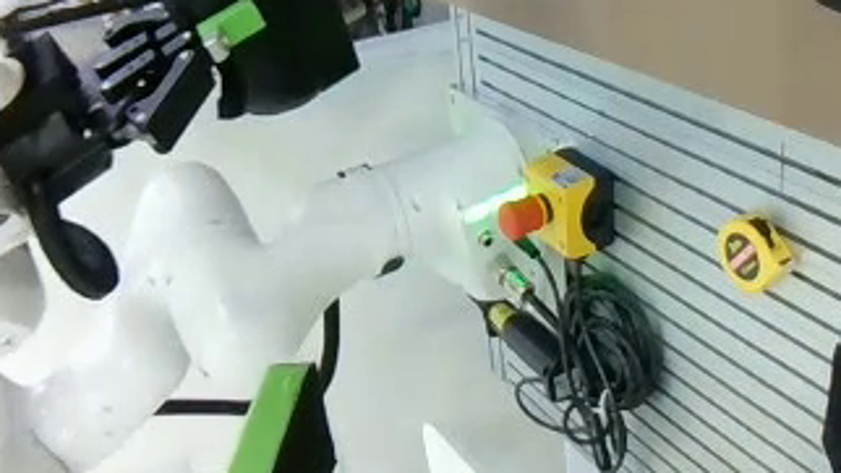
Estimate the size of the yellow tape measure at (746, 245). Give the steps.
Real size: about 5.7 cm
Edges: (727, 223), (774, 279)
Size in the image = sqrt((774 - 727)^2 + (279 - 223)^2) = 73 px
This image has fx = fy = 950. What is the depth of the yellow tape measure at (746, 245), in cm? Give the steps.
Depth = focal length * real size / size in the image = 950 * 5.7 / 73 = 74.2 cm
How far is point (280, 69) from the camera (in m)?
0.589
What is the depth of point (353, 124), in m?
2.104
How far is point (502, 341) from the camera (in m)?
1.135
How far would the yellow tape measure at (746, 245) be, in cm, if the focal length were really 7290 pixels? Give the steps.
Depth = focal length * real size / size in the image = 7290 * 5.7 / 73 = 569.2 cm
